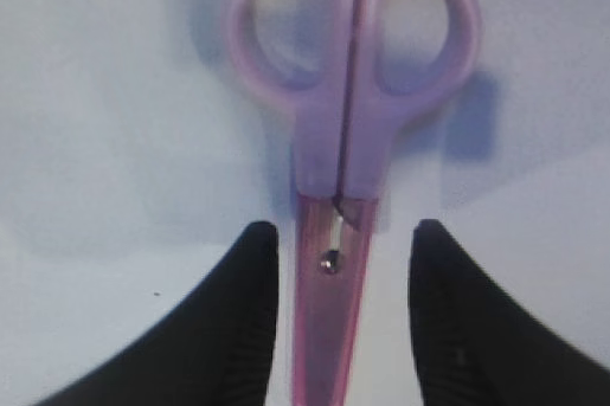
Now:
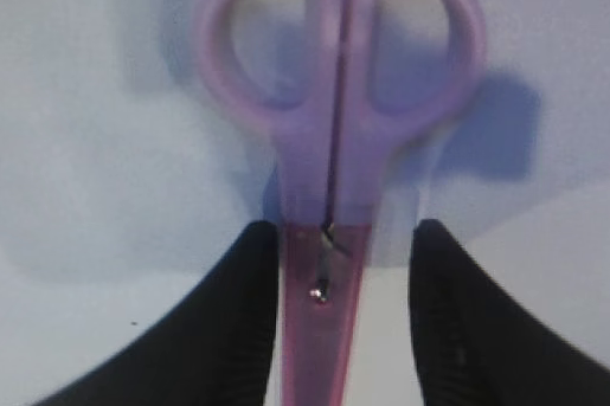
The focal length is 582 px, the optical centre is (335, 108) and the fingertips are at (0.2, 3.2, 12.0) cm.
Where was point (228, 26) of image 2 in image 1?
[252, 15]
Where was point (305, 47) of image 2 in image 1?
[319, 34]
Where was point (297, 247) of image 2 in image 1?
[309, 219]
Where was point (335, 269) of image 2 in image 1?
[344, 241]
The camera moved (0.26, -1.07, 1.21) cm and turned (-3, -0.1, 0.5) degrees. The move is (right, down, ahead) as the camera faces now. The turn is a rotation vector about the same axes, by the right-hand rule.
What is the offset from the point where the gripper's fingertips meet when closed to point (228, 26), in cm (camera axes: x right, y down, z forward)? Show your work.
Same point in image 1: (252, 15)
Lens distortion: small
With the camera's turn undone = (252, 15) rotated by (3, 0.1, -0.5) degrees = (251, -16)
Parallax in y = -16 - 26 = -42 px
Pixels from centre = -16 - 108 = -124 px
Depth = (focal length · move down - pixels from centre · move ahead) / parallax = (582 · (-1.07) - (-124) · 1.21) / (-42) = (-622.74 - (-150.04)) / (-42) = -472.7 / (-42) = 11.3 cm
Right of the camera = (x - centre x) · depth / focal length = (228 - 335) · 11.3 / 582 = -2.1 cm
Down from the camera = (y - centre y) · depth / focal length = (26 - 108) · 11.3 / 582 = -1.6 cm
Offset = (right, down, depth) - fingertips = (-2.1, -1.6, 11.3) - (0.2, 3.2, 12.0) = (-2.3, -4.8, -0.7) cm
Would closing now pinch that exact spot? no
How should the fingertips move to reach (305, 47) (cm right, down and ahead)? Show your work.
Same point in image 1: (319, 34)
Lens distortion: small
With the camera's turn undone = (319, 34) rotated by (3, 0.1, -0.5) degrees = (319, 3)
Parallax in y = 3 - 47 = -44 px
Pixels from centre = 3 - 108 = -105 px
Depth = (focal length · move down - pixels from centre · move ahead) / parallax = (582 · (-1.07) - (-105) · 1.21) / (-44) = (-622.74 - (-127.05)) / (-44) = -495.69 / (-44) = 11.3 cm
Right of the camera = (x - centre x) · depth / focal length = (305 - 335) · 11.3 / 582 = -0.6 cm
Down from the camera = (y - centre y) · depth / focal length = (47 - 108) · 11.3 / 582 = -1.2 cm
Offset = (right, down, depth) - fingertips = (-0.6, -1.2, 11.3) - (0.2, 3.2, 12.0) = (-0.8, -4.4, -0.7) cm
Would closing now pinch that exact spot? no
